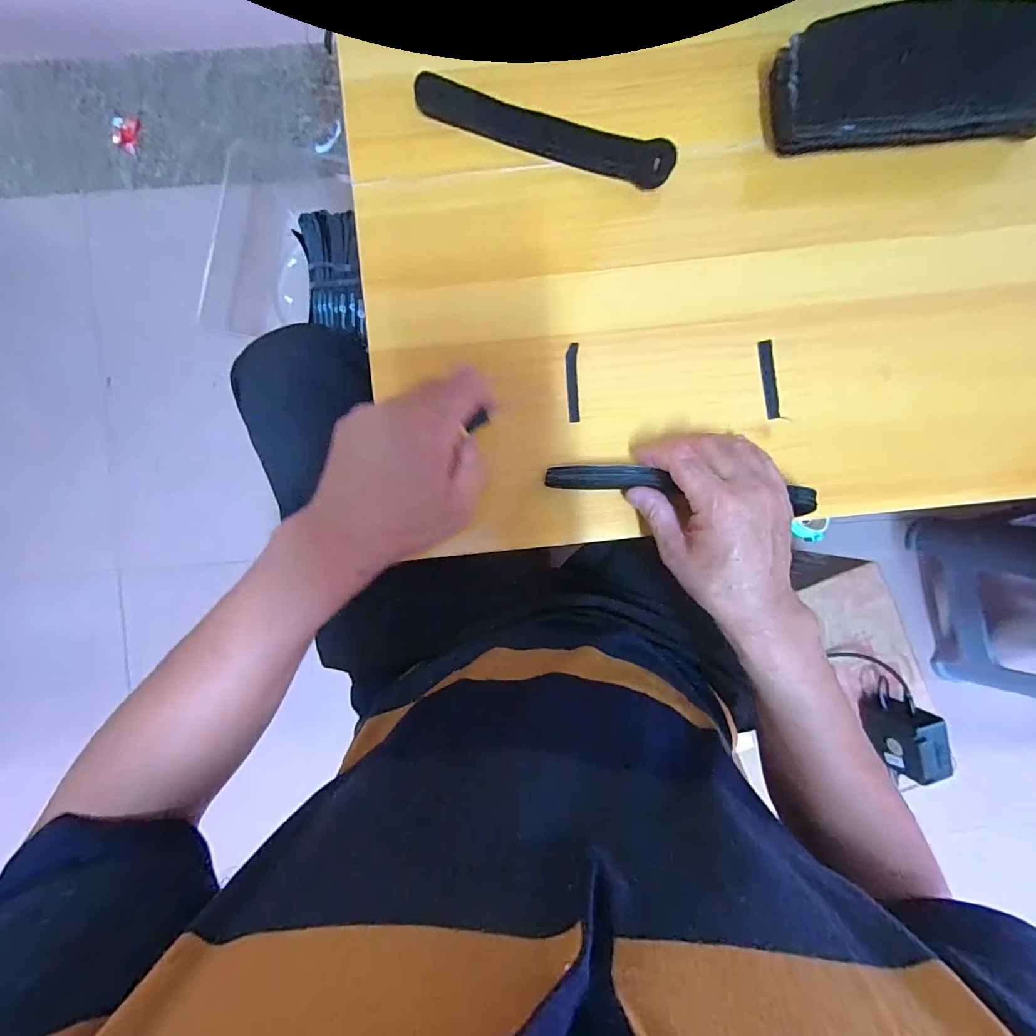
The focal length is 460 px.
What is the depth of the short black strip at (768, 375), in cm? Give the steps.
Edges: (763, 340), (774, 420)
Physical size ≈ 6.4 cm
Size in the image = sqrt((774 - 763)^2 + (420 - 340)^2) = 81 px
Depth = focal length * physical size / size in the image = 460 * 6.4 / 81 = 36.3 cm
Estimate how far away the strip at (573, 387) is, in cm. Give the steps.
Edges: (571, 342), (572, 423)
Physical size ≈ 6.4 cm
Size in the image = sqrt((572 - 571)^2 + (423 - 342)^2) = 81 px
Depth = focal length * physical size / size in the image = 460 * 6.4 / 81 = 36.3 cm
